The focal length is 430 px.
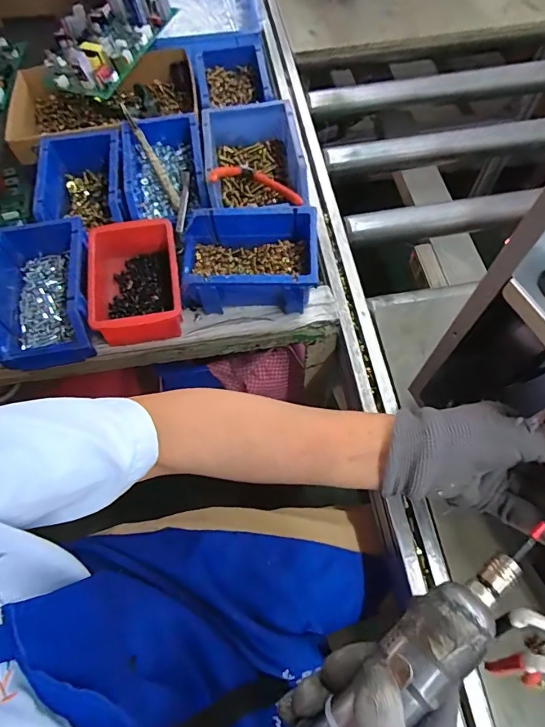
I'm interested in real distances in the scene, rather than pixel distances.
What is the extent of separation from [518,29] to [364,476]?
952 millimetres

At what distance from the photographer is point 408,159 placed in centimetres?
73.3

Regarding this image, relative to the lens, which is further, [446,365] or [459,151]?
[459,151]

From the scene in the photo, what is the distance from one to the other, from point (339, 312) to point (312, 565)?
0.980 feet

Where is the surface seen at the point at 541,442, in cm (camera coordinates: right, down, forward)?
(17.5, 5.1, 28.2)

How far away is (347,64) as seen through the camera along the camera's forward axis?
0.851m

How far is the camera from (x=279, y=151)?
2.026ft

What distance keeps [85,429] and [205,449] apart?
3.54 inches

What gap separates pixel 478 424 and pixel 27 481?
0.938 feet

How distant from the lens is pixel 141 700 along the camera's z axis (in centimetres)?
38.5

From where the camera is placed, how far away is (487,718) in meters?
0.370

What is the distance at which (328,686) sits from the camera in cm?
25.2

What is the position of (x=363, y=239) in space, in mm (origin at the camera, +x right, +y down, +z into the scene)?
(138, -188, 661)

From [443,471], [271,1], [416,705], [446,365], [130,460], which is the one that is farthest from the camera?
[271,1]

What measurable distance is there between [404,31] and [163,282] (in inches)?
27.33

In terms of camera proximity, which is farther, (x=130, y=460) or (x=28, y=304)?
(x=28, y=304)

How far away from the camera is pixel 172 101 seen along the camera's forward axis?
705 millimetres

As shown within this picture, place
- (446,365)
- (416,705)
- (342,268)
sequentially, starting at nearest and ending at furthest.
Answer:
(416,705) < (446,365) < (342,268)

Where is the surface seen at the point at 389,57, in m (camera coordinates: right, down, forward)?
(0.228, -0.598, 0.854)

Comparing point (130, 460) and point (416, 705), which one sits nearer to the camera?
point (416, 705)

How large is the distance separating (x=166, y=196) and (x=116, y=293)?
157 mm

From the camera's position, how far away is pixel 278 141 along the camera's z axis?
62.6 centimetres

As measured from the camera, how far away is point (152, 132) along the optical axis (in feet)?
1.960
